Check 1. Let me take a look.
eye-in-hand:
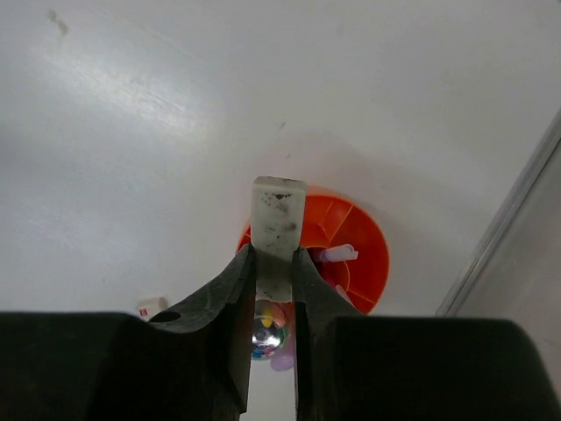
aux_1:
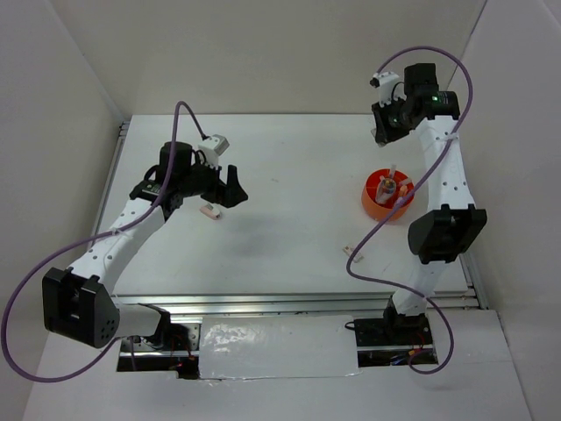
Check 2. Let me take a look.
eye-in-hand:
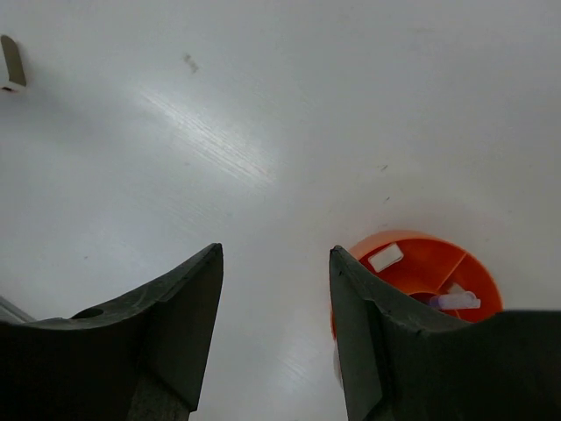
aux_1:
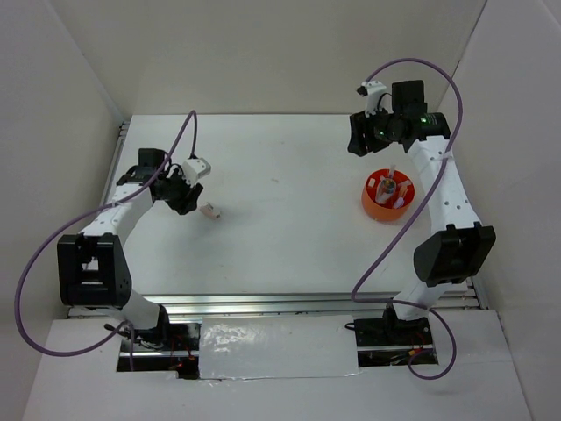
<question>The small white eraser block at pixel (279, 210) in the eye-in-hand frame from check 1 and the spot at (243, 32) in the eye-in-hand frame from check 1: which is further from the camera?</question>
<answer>spot at (243, 32) in the eye-in-hand frame from check 1</answer>
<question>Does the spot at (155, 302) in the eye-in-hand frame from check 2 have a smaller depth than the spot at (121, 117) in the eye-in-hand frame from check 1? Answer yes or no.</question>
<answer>yes</answer>
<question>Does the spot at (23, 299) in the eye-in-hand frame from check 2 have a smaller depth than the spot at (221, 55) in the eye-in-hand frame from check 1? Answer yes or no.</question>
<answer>no</answer>
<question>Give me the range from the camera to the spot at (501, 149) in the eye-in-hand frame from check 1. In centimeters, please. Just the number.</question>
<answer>41.7</answer>
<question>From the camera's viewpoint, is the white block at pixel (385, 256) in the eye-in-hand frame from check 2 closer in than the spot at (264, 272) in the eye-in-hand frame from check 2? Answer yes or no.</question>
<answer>yes</answer>
